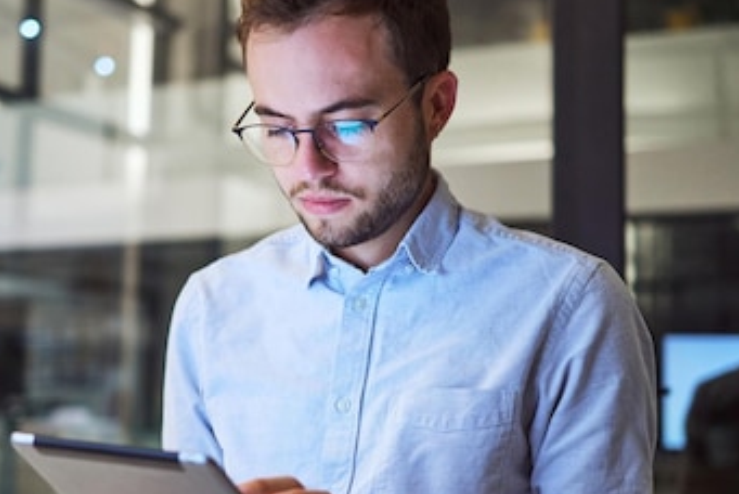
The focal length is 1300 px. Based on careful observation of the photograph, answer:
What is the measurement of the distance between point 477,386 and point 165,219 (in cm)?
175

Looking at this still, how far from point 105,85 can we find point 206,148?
1.04ft

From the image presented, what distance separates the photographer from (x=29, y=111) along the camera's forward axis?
10.3ft

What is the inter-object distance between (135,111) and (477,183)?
1.06m

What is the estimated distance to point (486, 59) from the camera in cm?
267

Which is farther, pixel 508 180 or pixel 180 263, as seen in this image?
pixel 180 263

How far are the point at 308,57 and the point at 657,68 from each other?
117 cm

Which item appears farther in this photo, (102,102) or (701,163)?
(102,102)

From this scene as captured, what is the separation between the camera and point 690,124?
7.81ft

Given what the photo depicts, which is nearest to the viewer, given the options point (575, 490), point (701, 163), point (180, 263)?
point (575, 490)

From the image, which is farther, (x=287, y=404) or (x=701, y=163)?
(x=701, y=163)

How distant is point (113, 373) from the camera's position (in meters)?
3.00

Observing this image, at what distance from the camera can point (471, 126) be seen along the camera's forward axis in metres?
2.45

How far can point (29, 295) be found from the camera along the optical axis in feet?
10.1

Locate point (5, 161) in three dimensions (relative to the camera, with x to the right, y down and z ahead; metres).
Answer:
(-0.88, -0.21, 3.13)

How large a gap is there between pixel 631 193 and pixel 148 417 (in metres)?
1.27

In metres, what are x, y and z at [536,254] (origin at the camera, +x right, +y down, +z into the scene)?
(0.19, 0.01, 1.47)

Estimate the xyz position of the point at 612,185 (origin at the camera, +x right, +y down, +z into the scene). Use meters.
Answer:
(0.37, -0.09, 2.02)

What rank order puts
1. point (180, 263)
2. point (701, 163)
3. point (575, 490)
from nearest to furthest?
point (575, 490), point (701, 163), point (180, 263)

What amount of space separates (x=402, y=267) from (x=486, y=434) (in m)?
0.22

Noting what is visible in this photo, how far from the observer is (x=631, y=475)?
4.38 feet

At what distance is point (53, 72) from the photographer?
10.2 feet

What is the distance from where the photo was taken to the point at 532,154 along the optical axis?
2386mm
